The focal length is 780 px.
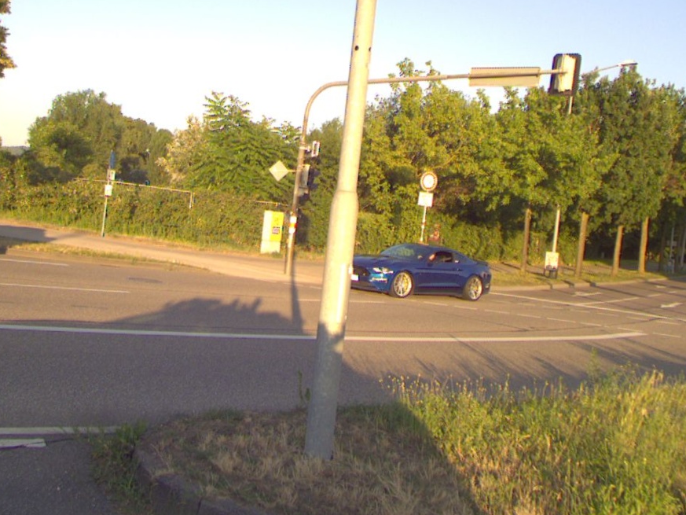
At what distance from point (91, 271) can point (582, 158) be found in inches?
842

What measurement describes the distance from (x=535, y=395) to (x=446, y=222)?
3253 centimetres

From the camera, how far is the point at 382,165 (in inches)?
1330

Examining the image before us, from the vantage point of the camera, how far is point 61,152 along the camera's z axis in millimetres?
68595

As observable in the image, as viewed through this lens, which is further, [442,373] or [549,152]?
[549,152]

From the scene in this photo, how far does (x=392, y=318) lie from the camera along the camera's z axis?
14661 mm

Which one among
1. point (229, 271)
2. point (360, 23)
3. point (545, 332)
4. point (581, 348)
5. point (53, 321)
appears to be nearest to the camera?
point (360, 23)

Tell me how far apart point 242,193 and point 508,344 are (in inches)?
763

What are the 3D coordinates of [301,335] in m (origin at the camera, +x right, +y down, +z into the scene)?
(-0.60, 1.04, 11.00)

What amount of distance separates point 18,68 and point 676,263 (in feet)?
229

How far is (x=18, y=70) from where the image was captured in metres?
21.6

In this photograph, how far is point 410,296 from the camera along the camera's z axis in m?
19.5

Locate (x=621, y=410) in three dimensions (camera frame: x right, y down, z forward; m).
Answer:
(2.29, 1.21, 6.92)

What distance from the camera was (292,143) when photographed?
1292 inches

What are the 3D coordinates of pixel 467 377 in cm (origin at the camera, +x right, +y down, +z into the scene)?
(138, 130, 913)

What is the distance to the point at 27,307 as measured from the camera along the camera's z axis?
10009 millimetres

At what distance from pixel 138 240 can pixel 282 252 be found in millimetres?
5129

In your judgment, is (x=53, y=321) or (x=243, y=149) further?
(x=243, y=149)

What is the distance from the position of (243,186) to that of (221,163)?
48.9 inches

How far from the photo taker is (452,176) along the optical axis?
121 feet

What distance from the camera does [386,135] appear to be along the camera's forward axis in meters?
34.6

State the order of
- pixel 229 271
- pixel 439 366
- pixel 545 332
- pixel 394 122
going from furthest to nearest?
pixel 394 122 → pixel 229 271 → pixel 545 332 → pixel 439 366
